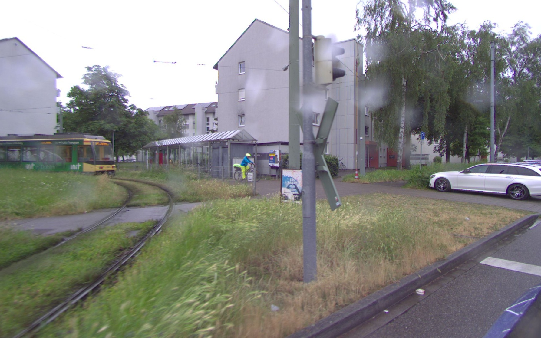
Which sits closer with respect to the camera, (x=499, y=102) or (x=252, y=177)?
(x=252, y=177)

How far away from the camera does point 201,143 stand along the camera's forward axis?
1073 inches

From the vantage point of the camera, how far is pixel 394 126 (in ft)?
65.3

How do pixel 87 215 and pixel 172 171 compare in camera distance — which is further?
pixel 172 171

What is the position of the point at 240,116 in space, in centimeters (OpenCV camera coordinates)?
(-314, -532, 3137)

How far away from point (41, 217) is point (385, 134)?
1896 cm

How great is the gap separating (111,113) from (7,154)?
13.6 metres

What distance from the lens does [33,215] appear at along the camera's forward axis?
7.86 meters

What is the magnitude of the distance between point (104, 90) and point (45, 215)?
32.8m

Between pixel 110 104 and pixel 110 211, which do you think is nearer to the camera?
pixel 110 211

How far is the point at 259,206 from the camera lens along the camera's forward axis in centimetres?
698

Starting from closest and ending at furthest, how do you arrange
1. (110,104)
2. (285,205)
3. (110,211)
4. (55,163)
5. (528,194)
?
(285,205) → (110,211) → (528,194) → (55,163) → (110,104)

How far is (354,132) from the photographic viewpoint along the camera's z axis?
29815 millimetres

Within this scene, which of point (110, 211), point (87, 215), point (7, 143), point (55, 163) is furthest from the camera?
point (7, 143)

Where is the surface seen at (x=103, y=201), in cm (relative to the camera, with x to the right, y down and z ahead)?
(-520, 97, 948)

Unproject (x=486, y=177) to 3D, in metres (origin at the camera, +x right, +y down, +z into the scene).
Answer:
(9.59, 0.34, 13.24)

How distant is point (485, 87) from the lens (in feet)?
89.7

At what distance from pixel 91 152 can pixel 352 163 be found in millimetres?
22846

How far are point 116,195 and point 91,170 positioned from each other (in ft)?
44.7

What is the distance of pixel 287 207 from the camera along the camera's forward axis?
278 inches

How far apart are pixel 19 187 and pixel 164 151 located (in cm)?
2528

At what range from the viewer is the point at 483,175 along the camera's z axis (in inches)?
525

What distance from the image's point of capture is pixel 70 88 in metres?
35.6
